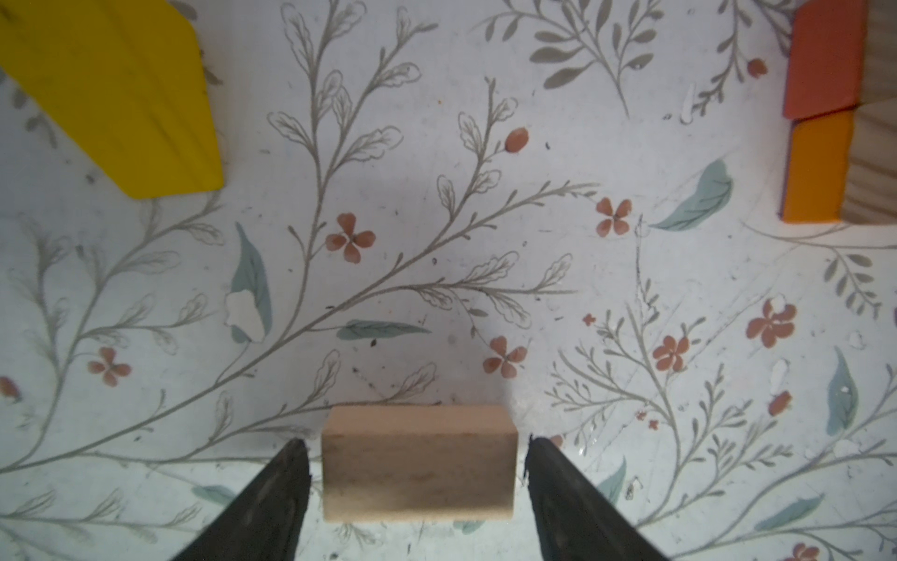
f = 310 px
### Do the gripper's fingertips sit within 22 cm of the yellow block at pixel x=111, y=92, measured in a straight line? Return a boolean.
True

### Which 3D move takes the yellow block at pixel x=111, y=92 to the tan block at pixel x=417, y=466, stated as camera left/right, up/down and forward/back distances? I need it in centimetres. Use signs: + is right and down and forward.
(6.8, 9.2, 2.3)

